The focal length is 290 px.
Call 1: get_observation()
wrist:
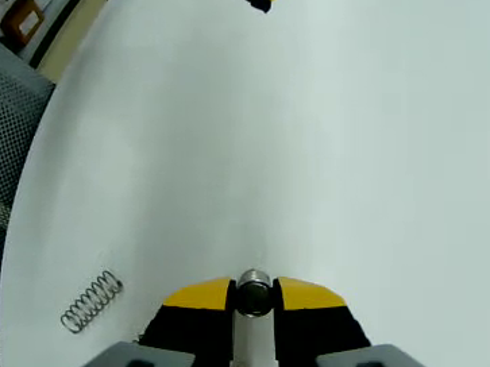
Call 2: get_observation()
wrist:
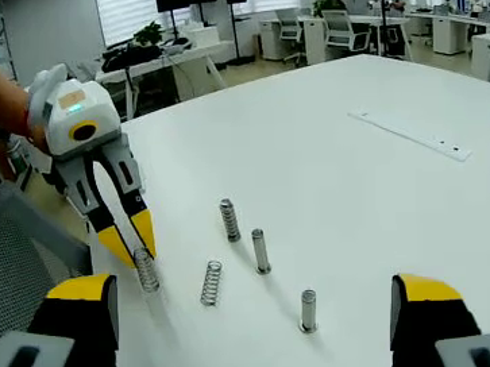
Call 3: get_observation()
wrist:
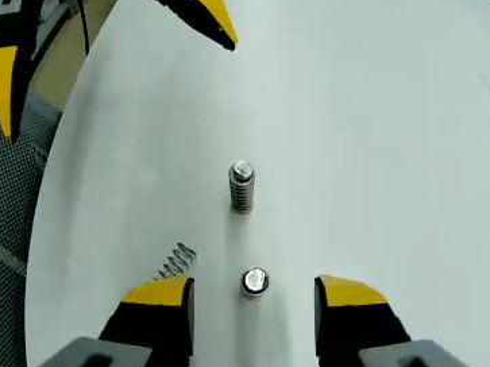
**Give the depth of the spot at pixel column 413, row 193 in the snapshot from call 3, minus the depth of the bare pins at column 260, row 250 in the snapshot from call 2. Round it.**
-6 cm.

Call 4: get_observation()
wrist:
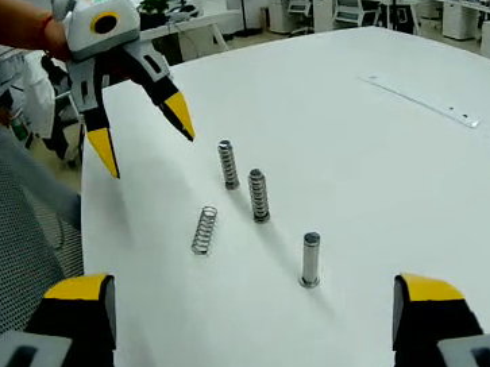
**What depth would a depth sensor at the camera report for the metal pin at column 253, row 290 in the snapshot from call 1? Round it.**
Around 11 cm.

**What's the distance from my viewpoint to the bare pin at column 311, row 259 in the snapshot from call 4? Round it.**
Around 20 cm.

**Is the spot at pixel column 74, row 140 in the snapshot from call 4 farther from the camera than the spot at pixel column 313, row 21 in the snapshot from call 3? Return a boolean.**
True

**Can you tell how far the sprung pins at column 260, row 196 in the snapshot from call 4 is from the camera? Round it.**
Around 27 cm.

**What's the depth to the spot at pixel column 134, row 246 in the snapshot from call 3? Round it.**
Around 21 cm.

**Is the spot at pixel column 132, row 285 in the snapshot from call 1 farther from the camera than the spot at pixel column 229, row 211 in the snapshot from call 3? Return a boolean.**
False

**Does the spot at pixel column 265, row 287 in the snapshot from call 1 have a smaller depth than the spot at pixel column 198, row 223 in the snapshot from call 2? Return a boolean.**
True

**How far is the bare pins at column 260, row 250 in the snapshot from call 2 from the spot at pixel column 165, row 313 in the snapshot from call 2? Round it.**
Around 12 cm.

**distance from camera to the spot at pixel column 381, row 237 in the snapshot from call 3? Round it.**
Around 21 cm.

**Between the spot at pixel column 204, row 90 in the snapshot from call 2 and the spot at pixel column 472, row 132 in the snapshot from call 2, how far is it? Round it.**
Around 298 cm.

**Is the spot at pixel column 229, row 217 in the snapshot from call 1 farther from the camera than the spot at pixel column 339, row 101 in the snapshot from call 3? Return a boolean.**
False

